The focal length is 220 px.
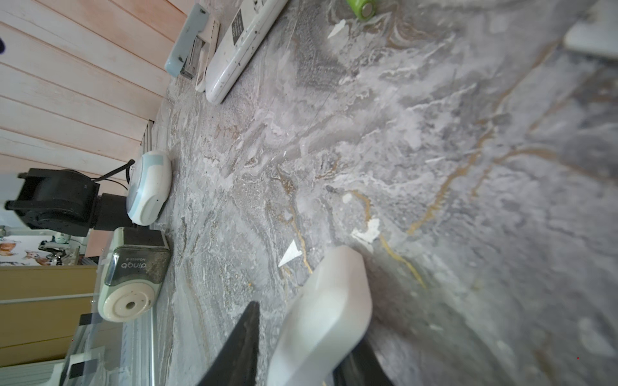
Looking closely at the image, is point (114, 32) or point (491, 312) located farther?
point (114, 32)

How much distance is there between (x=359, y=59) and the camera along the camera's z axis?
0.12m

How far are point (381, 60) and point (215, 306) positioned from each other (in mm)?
191

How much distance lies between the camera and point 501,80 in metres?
0.07

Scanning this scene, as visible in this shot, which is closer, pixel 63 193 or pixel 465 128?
pixel 465 128

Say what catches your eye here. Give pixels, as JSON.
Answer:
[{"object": "cover", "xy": [321, 317]}]

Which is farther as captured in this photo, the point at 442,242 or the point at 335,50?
the point at 335,50

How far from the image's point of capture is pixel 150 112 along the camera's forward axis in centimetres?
60.9

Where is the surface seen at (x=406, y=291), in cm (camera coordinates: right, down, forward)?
(4.2, 3.6, 7.9)

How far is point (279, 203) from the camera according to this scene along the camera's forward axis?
141mm

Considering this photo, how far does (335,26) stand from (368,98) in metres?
0.06

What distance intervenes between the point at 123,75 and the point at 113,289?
0.53 meters

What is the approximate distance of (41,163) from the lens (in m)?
0.58

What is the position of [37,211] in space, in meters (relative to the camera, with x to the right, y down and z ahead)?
(-0.357, 0.030, 0.302)

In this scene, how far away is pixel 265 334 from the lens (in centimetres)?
12.6

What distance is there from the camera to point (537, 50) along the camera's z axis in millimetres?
67

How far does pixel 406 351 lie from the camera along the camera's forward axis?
76 mm

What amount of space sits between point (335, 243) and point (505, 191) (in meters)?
0.06
